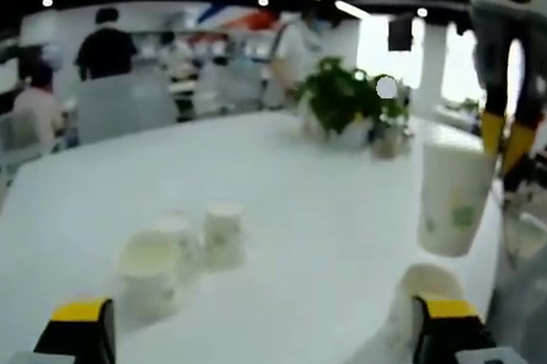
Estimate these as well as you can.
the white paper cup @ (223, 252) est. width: 4.9 centimeters
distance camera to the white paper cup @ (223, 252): 33.9 centimeters
